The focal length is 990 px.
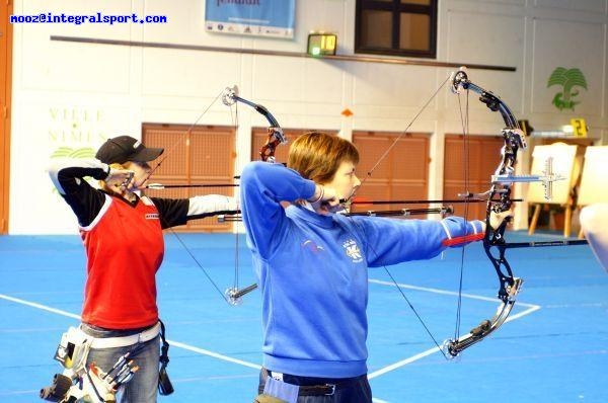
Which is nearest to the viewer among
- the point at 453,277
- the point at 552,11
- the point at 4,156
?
the point at 453,277

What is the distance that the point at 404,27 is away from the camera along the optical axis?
2052cm

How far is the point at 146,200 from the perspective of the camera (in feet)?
14.0

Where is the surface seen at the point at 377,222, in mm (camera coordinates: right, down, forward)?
(254, 72, 3414)

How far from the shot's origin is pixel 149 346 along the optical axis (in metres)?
4.14

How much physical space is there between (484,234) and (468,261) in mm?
11679

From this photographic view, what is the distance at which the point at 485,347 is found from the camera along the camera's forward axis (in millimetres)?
8039

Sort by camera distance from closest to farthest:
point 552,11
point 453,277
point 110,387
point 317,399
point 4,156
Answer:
point 317,399 < point 110,387 < point 453,277 < point 4,156 < point 552,11

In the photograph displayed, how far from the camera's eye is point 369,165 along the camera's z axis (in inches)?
793

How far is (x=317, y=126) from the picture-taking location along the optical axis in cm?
1972

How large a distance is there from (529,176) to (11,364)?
4.31m

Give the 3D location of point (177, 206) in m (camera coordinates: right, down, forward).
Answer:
(-0.58, 0.02, 4.50)

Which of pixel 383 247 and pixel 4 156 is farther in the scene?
pixel 4 156

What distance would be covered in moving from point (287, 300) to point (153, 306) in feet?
3.97

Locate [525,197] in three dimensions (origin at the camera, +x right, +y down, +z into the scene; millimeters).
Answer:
(4784, -77, 21312)

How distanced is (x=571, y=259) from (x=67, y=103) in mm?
9131

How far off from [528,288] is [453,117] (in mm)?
9378

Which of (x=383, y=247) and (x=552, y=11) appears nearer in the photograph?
(x=383, y=247)

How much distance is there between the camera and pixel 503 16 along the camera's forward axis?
69.8 ft

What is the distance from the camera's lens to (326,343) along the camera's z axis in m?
3.10

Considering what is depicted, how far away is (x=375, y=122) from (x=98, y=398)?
16571 millimetres

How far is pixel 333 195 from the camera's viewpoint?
3158 mm

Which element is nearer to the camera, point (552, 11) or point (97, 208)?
point (97, 208)
